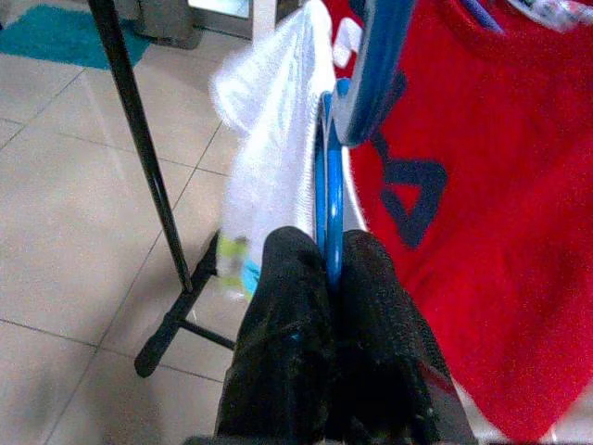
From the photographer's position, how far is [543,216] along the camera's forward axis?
0.637ft

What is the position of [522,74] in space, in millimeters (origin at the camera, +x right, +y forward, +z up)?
(127, 210, 80)

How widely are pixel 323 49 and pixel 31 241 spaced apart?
944 mm

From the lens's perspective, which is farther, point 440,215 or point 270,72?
point 440,215

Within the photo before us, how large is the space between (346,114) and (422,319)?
0.128ft

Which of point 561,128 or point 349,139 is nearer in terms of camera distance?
point 349,139

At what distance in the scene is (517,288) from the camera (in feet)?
0.692

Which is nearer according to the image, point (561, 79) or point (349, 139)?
point (349, 139)

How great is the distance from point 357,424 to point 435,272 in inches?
8.69

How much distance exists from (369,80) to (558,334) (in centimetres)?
19.9

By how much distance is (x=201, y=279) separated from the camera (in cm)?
81.4

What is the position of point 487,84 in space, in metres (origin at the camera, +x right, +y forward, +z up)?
(0.119, 0.232, 0.083)

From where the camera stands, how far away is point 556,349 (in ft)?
0.630

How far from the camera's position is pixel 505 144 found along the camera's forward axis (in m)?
0.221

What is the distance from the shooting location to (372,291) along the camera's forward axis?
6.9 cm

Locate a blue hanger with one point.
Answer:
(327, 186)

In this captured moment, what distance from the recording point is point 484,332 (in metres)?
0.229

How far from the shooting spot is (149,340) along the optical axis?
74.9cm
